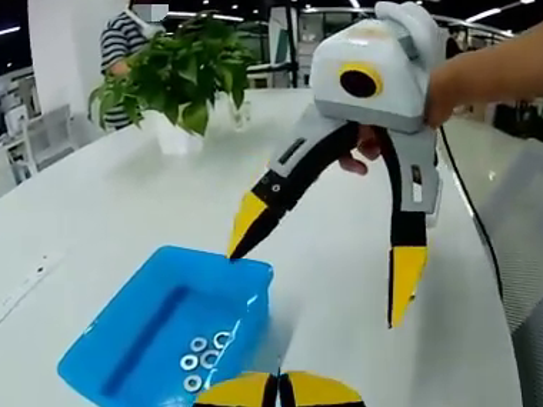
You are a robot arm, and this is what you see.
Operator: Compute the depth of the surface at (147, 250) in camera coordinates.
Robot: 37.6 cm
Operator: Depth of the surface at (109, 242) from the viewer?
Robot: 40.1 cm
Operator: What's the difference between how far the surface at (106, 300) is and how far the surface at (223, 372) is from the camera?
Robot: 11.5 cm
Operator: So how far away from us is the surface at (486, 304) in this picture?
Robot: 24.6 cm
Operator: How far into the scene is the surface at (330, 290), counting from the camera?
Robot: 29.2 cm
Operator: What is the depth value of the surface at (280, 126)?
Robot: 89.1 cm
